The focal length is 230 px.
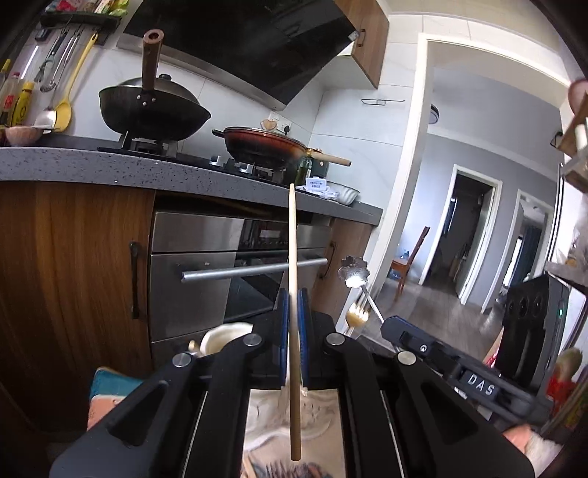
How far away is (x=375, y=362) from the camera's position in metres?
0.07

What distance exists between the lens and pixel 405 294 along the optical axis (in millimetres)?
2597

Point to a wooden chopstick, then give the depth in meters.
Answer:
[292,239], 0.152 meters

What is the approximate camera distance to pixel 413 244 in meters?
3.28

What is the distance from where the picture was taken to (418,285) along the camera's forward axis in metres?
3.18

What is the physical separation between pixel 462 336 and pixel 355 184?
198.0cm

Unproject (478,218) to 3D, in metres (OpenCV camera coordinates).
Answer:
(3.830, -0.463, 3.429)

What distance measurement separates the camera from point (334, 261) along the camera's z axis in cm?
90.1

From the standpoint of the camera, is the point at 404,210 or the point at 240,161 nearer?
the point at 240,161

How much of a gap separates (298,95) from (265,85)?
1.172 ft

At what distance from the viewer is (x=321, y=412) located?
18.8 cm

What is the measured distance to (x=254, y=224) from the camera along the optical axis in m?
0.52

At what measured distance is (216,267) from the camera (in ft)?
1.55

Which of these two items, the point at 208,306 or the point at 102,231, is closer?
the point at 102,231

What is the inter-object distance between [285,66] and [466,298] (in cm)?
388.5

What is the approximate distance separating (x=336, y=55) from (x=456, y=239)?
4.49m

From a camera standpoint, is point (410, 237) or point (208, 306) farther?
point (410, 237)

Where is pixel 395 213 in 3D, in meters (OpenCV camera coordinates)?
(0.525, -0.138, 1.048)
